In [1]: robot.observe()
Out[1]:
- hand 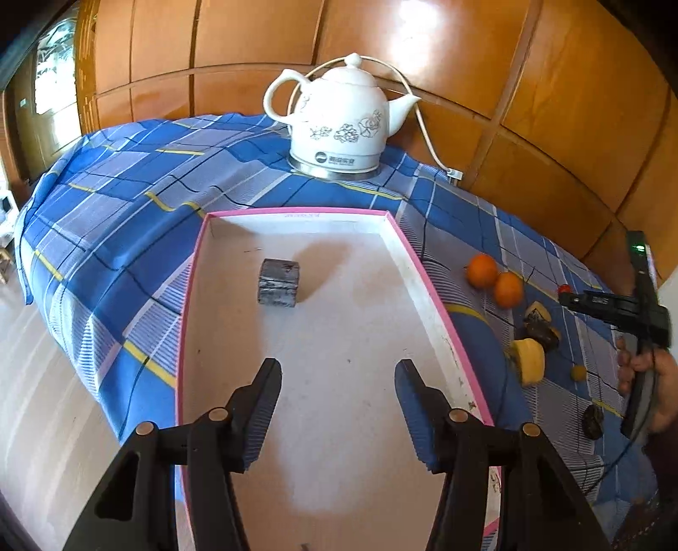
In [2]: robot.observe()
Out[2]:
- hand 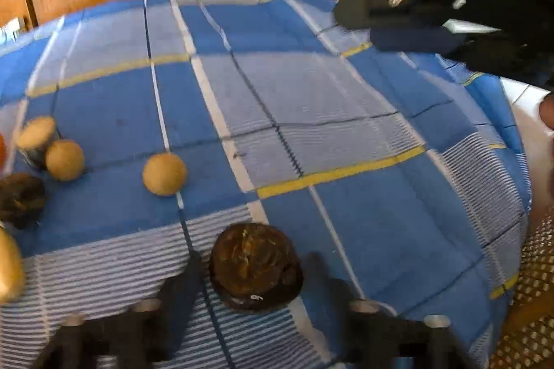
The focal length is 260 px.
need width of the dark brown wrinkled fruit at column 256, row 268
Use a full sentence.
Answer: The real width of the dark brown wrinkled fruit at column 256, row 268 is roughly 1.6 inches.
